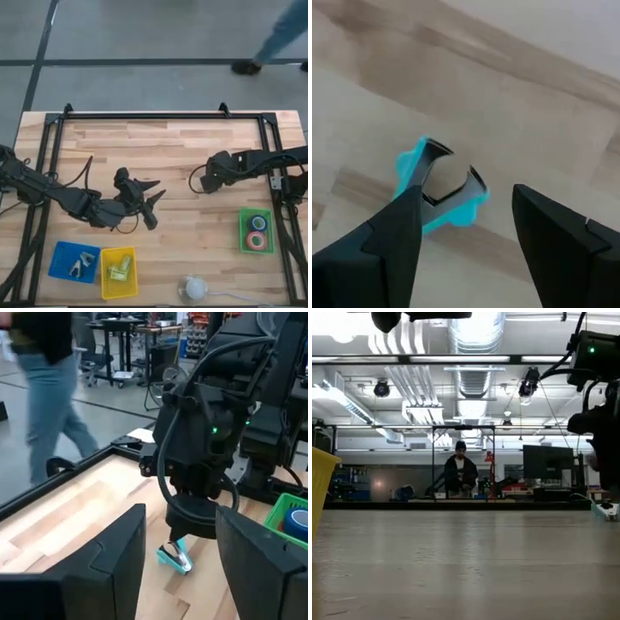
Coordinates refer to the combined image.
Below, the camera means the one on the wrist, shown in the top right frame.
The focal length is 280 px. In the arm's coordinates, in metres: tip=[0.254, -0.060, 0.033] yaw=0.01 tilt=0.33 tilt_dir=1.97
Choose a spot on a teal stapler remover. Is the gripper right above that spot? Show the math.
Teal stapler remover: pixel (455, 202)
Spot straight below the gripper: (476, 189)
Offset right in the picture: about -0.010 m
Offset up in the picture: about -0.007 m
Picture right, in the arm's axes = (cos(yaw), sin(yaw)) = (cos(0.01), sin(0.01)) = (1.000, 0.010)
Picture up, in the arm's axes = (-sin(yaw), cos(yaw)) = (-0.010, 1.000)
Move = offset right * picture right + offset up * picture up = -0.010 * (1.000, 0.010) + (-0.007) * (-0.010, 1.000) = (-0.010, -0.007) m
Target = tip + move = (0.254, -0.060) + (-0.010, -0.007) = (0.244, -0.067) m
Distance to move = sqrt((-0.010)^2 + (-0.007)^2) = 0.012 m
Lined up (within 0.02 m)? 0.012 < 0.02, so yes
